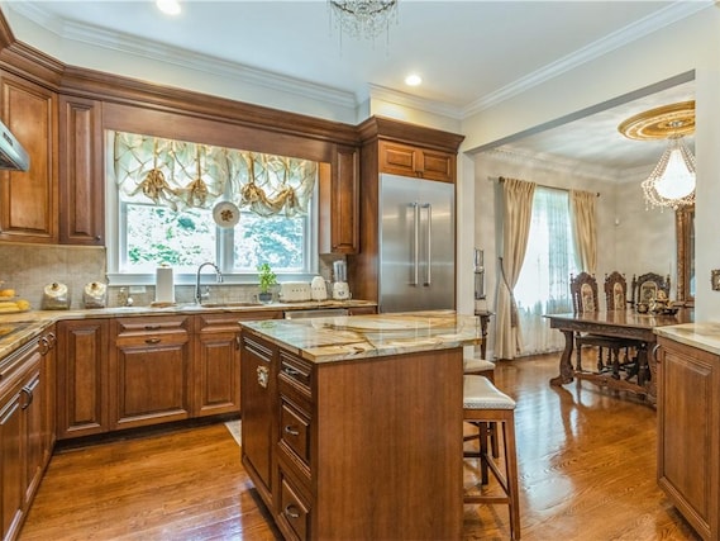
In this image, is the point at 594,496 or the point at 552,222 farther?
the point at 552,222

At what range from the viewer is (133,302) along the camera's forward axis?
3394mm

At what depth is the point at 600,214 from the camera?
6.65m

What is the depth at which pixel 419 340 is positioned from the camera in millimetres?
1637

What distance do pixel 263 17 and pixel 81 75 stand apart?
1374 millimetres

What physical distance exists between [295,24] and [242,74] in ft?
2.92

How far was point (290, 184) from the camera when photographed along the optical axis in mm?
4088

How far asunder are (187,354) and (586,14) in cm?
365

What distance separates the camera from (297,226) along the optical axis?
14.0 feet

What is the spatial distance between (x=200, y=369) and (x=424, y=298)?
2.17m

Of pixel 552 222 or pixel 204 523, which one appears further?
pixel 552 222

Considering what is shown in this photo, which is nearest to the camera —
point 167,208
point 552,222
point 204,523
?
point 204,523

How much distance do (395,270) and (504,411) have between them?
2309 millimetres

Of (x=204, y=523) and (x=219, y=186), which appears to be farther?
(x=219, y=186)

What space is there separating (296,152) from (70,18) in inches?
73.0

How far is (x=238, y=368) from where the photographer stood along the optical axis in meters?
3.27

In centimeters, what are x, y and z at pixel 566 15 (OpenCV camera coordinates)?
(138, -170, 272)

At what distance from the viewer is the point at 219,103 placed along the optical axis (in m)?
3.44

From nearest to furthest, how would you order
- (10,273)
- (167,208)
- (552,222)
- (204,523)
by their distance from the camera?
(204,523), (10,273), (167,208), (552,222)

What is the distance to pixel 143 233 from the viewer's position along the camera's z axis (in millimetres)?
3560

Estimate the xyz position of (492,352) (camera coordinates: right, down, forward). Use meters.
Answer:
(1.79, 1.11, 5.49)

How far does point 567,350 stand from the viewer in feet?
14.3

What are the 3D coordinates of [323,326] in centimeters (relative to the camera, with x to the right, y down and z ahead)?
(-19, 29, 212)
